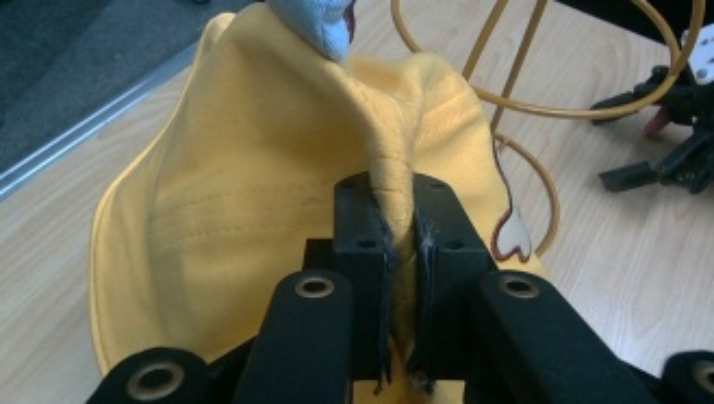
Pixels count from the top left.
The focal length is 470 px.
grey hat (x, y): grey hat not found
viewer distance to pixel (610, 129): 47.8 cm
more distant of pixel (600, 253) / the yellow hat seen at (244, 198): pixel (600, 253)
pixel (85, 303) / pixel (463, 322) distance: 34.4 cm
